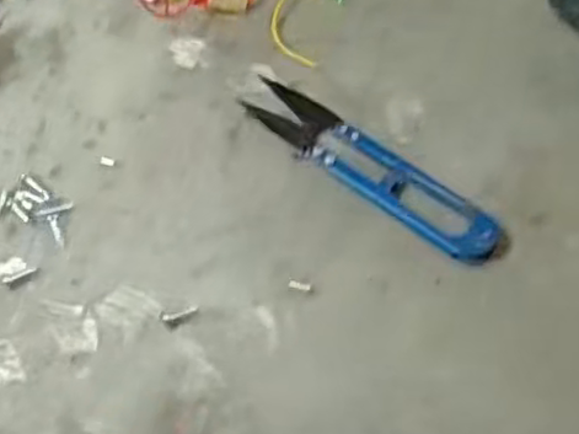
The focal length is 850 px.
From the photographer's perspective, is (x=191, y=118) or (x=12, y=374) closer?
(x=12, y=374)

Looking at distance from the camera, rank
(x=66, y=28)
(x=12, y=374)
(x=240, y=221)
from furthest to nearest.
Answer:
1. (x=66, y=28)
2. (x=240, y=221)
3. (x=12, y=374)

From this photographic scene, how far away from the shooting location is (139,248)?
12.53 inches

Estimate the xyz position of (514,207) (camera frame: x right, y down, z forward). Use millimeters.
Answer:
(86, -4, 333)

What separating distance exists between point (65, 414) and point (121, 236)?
2.74 inches

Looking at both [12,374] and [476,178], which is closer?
[12,374]

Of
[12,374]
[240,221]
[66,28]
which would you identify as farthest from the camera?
[66,28]

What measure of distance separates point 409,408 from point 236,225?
9.2 cm

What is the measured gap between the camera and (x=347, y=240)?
1.051 feet

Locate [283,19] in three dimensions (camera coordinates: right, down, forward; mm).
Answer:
(-3, -89, 376)

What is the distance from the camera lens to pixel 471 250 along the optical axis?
316 millimetres

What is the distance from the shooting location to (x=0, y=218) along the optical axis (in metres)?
0.320

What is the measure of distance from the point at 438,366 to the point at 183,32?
0.590 ft

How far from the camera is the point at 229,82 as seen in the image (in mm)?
357

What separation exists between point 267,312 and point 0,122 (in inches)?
5.43

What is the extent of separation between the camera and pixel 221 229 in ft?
1.061

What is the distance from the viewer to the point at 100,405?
28.8cm

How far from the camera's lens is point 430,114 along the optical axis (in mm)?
356

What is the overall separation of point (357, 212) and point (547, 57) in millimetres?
118

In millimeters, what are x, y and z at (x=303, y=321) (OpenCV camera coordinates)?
(5, 37, 307)

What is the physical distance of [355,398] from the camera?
293 mm

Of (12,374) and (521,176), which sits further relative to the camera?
(521,176)

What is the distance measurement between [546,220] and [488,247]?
0.032 meters
